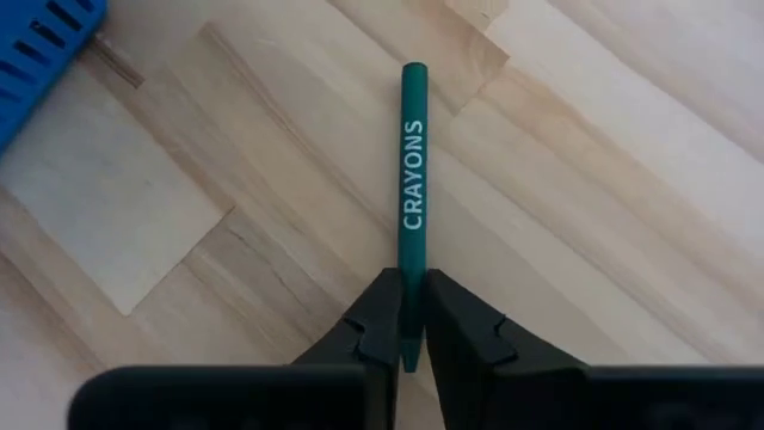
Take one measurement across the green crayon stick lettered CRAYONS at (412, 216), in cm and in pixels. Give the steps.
True size ≈ 8.6 cm
Edge pixels: (410, 372), (414, 62)
Size in the image = √((414 − 410)² + (372 − 62)²) = 310 px
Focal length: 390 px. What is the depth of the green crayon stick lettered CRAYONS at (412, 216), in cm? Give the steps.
Depth = focal length × true size / size in the image = 390 × 8.6 / 310 = 10.8 cm
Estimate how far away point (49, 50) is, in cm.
11.3
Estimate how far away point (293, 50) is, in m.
0.120
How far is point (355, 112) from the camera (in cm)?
11.7
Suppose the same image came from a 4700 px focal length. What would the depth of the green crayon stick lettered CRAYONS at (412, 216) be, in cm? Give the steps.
Depth = focal length × true size / size in the image = 4700 × 8.6 / 310 = 130.4 cm
